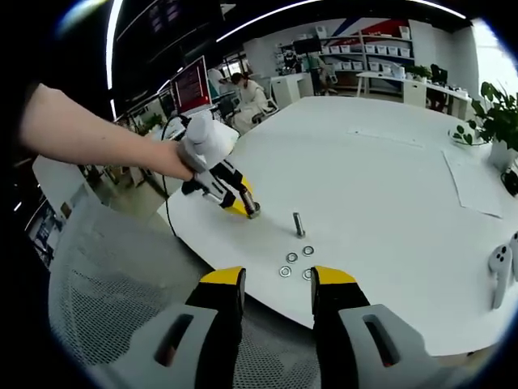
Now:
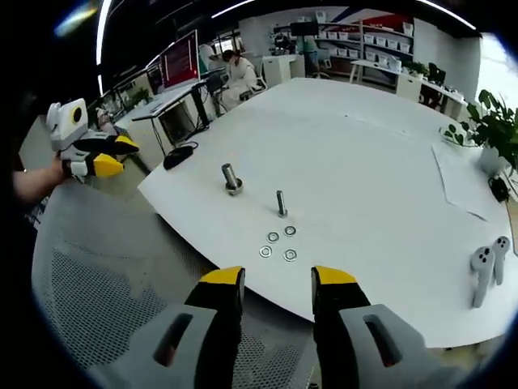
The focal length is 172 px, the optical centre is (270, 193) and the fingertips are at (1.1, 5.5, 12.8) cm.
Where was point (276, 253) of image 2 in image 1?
[295, 272]
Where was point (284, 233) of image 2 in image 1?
[302, 253]
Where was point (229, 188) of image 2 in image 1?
[247, 212]
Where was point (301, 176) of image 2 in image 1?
[316, 196]
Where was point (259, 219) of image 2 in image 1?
[277, 240]
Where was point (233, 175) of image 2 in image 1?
[251, 199]
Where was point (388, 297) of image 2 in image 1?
[402, 309]
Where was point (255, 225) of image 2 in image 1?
[273, 247]
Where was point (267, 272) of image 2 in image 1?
[286, 291]
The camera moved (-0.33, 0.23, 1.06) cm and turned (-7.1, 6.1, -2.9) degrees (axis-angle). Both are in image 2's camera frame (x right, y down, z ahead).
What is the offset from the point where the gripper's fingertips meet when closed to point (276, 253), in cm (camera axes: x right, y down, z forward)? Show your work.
In image 1: (295, 272)
Lens distortion: small
With the camera's turn undone = (295, 272) rotated by (7.1, -6.1, 2.9) degrees = (272, 248)
Shift in y = 248 - 253 = -5 px, too small to triangulate
Depth by eye ≈ 25.6 cm
Right of the camera ≈ 0.9 cm
Down from the camera ≈ 9.4 cm
From the fingertips = (right, down, depth) - fingertips = (0.9, 9.4, 25.6) - (1.1, 5.5, 12.8) = (-0.2, 3.9, 12.8) cm
Between the fingers? no
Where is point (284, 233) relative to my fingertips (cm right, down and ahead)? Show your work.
In image 1: (302, 253)
Lens distortion: small
With the camera's turn undone = (302, 253) rotated by (7.1, -6.1, 2.9) degrees = (280, 230)
Shift in x = 280 - 284 = -4 px, too small to triangulate
Depth by eye ≈ 27.5 cm
Right of the camera ≈ 2.3 cm
Down from the camera ≈ 6.7 cm
From the fingertips = (right, down, depth) - fingertips = (2.3, 6.7, 27.5) - (1.1, 5.5, 12.8) = (1.2, 1.2, 14.7) cm
Between the fingers? no
